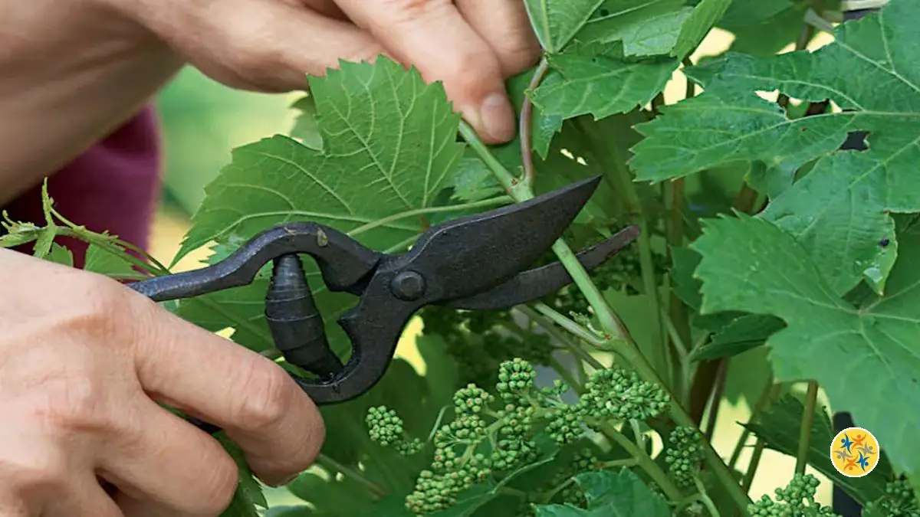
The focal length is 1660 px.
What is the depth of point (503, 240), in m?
0.48
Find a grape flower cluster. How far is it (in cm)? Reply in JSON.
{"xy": [514, 427], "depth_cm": 47.5}
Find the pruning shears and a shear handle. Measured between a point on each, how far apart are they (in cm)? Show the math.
Pruning shears: at (394, 283), depth: about 49.1 cm
Shear handle: at (264, 250), depth: about 47.5 cm
Difference in the image plane: about 3.8 cm
Depth difference = 49.1 - 47.5 = 1.6 cm
Distance = sqrt(difference in the image plane^2 + depth difference^2) = sqrt(3.8^2 + 1.6^2) = 4.1 cm
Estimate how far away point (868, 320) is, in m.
0.43
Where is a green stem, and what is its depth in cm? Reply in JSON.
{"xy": [606, 315], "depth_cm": 48.0}
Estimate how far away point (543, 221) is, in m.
0.48
